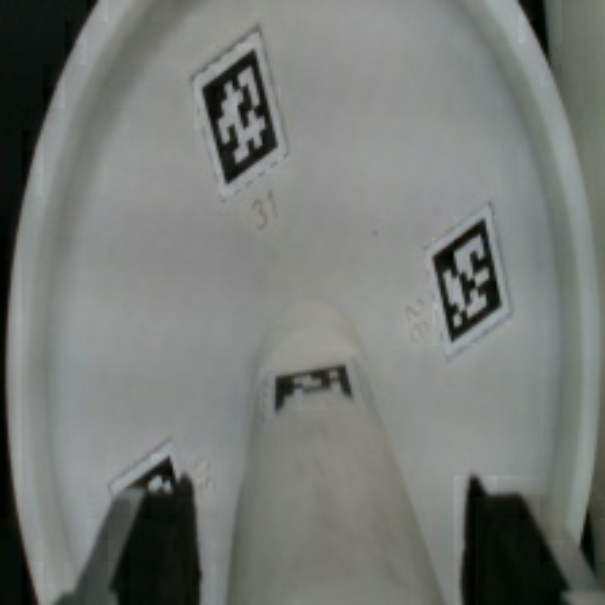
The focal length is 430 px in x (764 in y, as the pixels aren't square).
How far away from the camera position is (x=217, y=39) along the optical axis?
5.71 inches

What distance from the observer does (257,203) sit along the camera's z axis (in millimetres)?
151

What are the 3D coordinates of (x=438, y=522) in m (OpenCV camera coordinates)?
(0.051, 0.049, 0.166)

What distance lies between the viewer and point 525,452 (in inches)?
6.48

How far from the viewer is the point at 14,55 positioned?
0.474ft

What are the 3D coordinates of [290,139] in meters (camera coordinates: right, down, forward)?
(-0.006, -0.031, 0.150)

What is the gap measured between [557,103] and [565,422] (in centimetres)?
6.7

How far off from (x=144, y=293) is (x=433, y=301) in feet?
0.344

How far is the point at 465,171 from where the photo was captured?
0.153 meters

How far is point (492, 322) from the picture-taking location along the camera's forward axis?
0.523ft

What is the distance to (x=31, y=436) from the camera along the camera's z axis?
148 mm

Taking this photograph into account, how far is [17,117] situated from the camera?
0.481 ft

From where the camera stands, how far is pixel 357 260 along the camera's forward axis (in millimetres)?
155

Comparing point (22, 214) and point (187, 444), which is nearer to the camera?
point (22, 214)

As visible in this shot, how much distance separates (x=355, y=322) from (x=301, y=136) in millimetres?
43

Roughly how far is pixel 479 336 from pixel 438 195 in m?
0.034

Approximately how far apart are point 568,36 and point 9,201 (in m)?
0.195

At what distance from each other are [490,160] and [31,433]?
0.556 ft

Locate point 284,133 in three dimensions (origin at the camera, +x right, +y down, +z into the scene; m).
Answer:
(-0.008, -0.032, 0.149)
